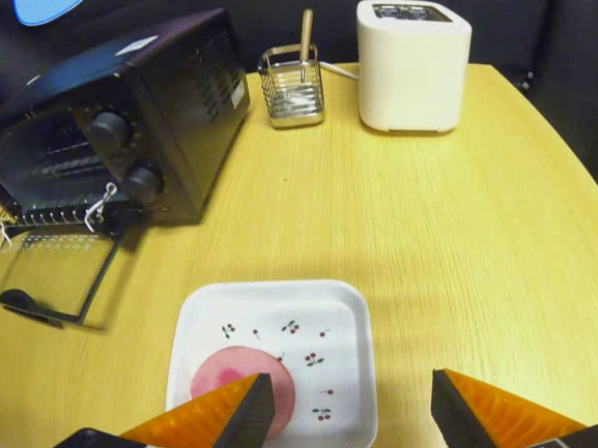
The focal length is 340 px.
The table seen at 471,247 appears at a camera distance of 26.2 centimetres.
In this image, the depth of the black toaster oven seen at 117,127 is roughly 23.1 centimetres.
Comparing how far the white box-shaped appliance seen at 413,67 and the square white plate seen at 305,340 are from the camera, the farther is the white box-shaped appliance.
